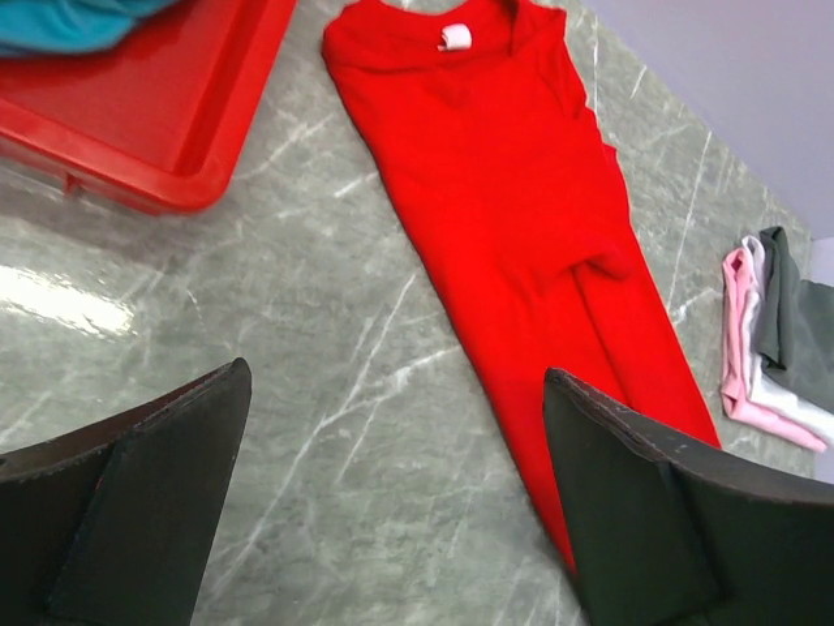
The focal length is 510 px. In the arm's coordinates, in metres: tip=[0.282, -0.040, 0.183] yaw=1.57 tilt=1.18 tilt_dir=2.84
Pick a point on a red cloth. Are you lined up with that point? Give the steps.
Red cloth: at (502, 176)
Going straight down, the gripper lands at: (230, 395)
Offset right in the image ≈ 0.197 m
Offset up in the image ≈ 0.183 m
Image right, in the arm's axes = (cos(yaw), sin(yaw)) = (cos(1.57), sin(1.57)) = (0.001, 1.000)
Image up, in the arm's axes = (-sin(yaw), cos(yaw)) = (-1.000, 0.001)
Move = offset right * image right + offset up * image up = 0.197 * (0.001, 1.000) + 0.183 * (-1.000, 0.001) = (-0.183, 0.197) m
Goal = tip + move = (0.282, -0.040) + (-0.183, 0.197) = (0.099, 0.157) m
Distance to move = sqrt((-0.183)^2 + 0.197^2) = 0.269 m
Lined up (within 0.02 m)? 0.269 >= 0.02, so no
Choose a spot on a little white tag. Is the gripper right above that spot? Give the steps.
Little white tag: at (456, 33)
Going straight down, the gripper lands at: (230, 395)
Offset right in the image ≈ 0.144 m
Offset up in the image ≈ 0.288 m
Image right, in the arm's axes = (cos(yaw), sin(yaw)) = (cos(1.57), sin(1.57)) = (0.001, 1.000)
Image up, in the arm's axes = (-sin(yaw), cos(yaw)) = (-1.000, 0.001)
Move = offset right * image right + offset up * image up = 0.144 * (0.001, 1.000) + 0.288 * (-1.000, 0.001) = (-0.288, 0.144) m
Goal = tip + move = (0.282, -0.040) + (-0.288, 0.144) = (-0.006, 0.104) m
Distance to move = sqrt((-0.288)^2 + 0.144^2) = 0.322 m
Lined up (within 0.02 m)? 0.322 >= 0.02, so no
